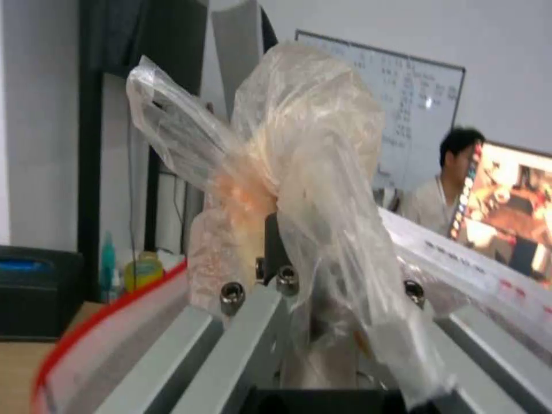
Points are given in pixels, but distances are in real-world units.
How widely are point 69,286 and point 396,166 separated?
280.6 cm

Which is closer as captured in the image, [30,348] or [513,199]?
[30,348]

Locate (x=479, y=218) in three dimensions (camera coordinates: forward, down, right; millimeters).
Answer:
(1082, 42, 768)

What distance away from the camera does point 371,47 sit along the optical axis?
2.668m

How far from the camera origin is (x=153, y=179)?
1353mm

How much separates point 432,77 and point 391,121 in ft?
1.520

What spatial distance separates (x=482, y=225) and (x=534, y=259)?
171 mm

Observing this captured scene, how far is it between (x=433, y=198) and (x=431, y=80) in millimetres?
1341

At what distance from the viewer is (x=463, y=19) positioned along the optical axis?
2549 mm

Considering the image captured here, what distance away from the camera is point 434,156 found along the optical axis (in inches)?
110.82

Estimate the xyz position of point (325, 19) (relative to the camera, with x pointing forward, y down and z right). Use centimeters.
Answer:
(264.9, -129.4, 43.8)

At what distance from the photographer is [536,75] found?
2.548 metres

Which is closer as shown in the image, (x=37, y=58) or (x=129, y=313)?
(x=129, y=313)

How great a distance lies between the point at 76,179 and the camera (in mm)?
803

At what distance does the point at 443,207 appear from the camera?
1785mm

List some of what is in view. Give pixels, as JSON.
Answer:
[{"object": "knotted bag", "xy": [299, 173]}]

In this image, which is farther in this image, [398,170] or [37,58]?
[398,170]

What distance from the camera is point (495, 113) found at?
2.645 meters
